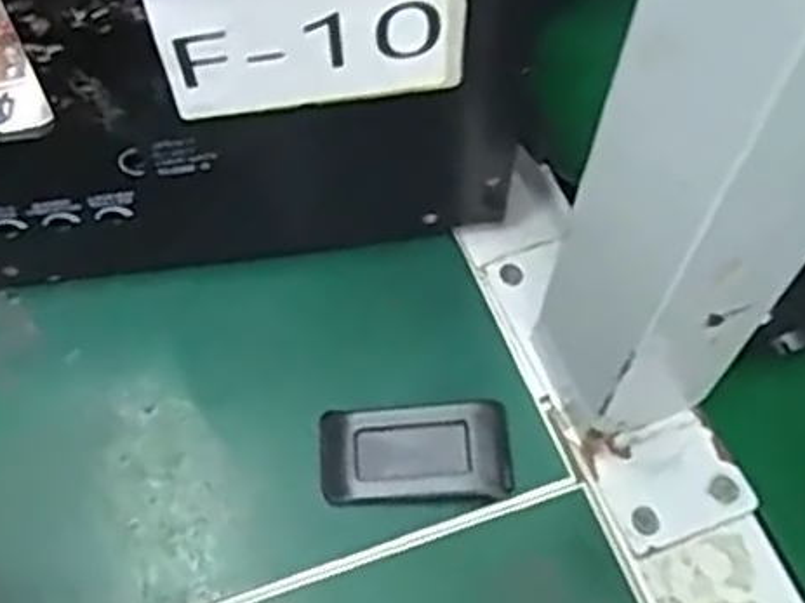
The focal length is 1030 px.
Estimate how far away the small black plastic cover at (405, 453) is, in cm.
30.5
